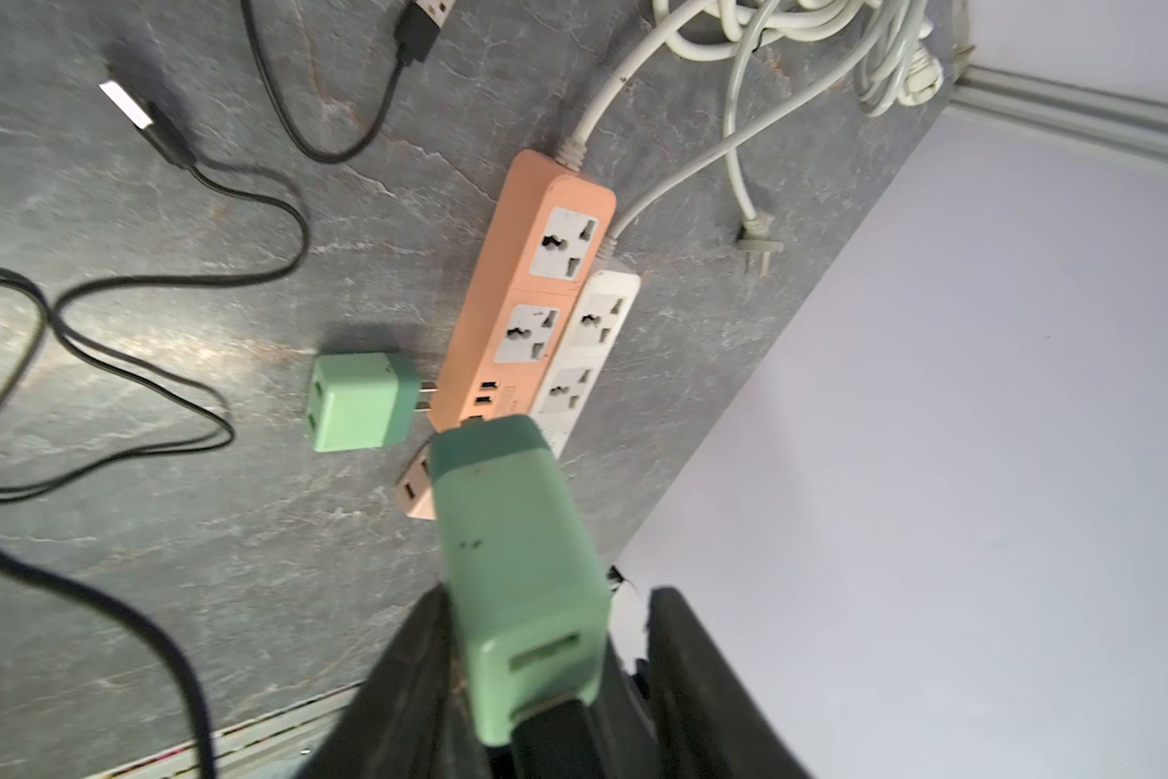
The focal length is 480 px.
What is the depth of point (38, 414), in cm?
17.6
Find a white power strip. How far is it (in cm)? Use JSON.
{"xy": [594, 337], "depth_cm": 29.9}
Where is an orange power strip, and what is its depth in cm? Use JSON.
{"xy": [539, 291], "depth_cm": 24.8}
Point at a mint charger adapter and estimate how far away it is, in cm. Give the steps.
Pixel: (516, 529)
Endpoints: (447, 592), (599, 561)
Apparent span = sqrt((599 - 447)^2 + (592 - 561)^2) = 155 px
Physical span ≈ 2.5 cm
Distance from the camera = focal length * physical span / apparent span = 480 * 2.5 / 155 = 7.7 cm
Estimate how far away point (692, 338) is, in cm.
44.8
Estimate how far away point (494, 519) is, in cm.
8.1
